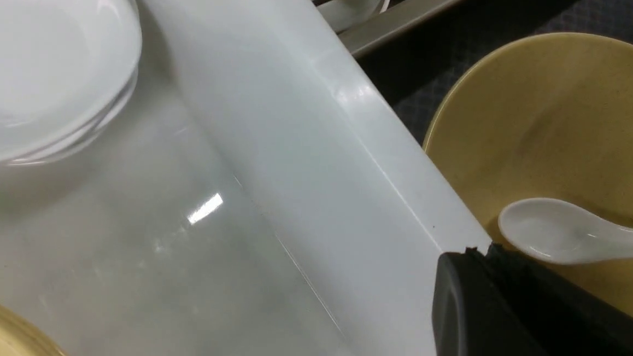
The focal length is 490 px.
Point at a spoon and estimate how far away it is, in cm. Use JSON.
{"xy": [554, 231], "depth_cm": 31.2}
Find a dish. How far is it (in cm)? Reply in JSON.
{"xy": [44, 40], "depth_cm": 27.9}
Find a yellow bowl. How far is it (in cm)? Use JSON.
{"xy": [534, 135], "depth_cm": 32.1}
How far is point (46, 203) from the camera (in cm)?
28.6
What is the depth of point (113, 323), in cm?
27.3
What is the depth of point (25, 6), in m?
0.280
